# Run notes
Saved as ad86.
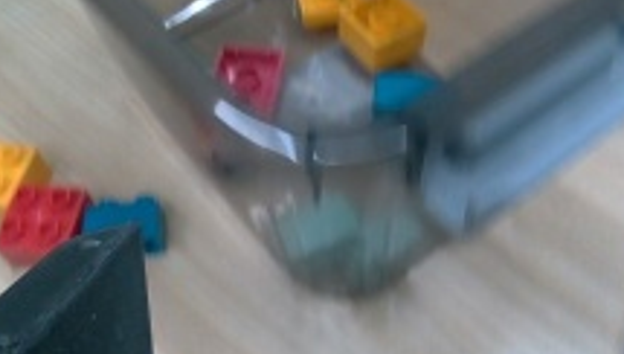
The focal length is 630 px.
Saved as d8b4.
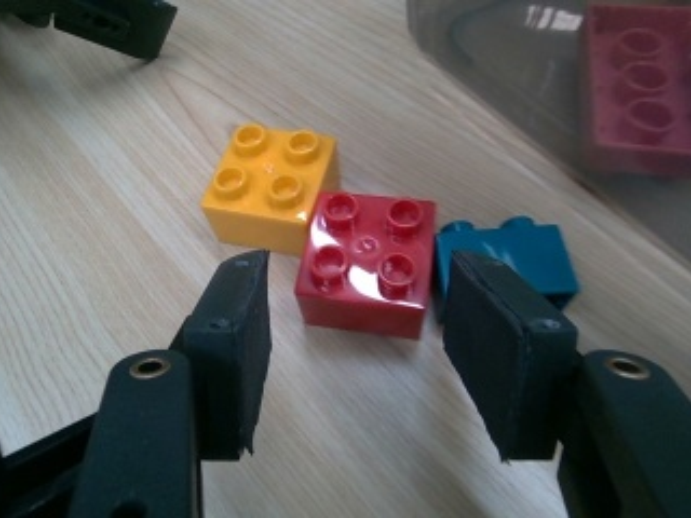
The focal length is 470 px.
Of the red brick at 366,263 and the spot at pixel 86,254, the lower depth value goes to the red brick at 366,263.
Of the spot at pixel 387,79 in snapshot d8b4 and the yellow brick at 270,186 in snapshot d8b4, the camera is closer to the yellow brick at 270,186 in snapshot d8b4.
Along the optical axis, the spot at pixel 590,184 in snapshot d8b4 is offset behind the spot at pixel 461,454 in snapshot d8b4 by 36 mm.
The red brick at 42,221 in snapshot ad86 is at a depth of 261 mm.
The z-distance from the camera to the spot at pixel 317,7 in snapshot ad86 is 331 mm.
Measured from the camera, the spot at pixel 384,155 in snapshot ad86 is 137 mm away.
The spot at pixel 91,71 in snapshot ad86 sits 341 mm from the camera.
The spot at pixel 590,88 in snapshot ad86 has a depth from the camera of 169 mm.
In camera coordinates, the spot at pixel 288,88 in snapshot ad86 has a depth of 321 mm.
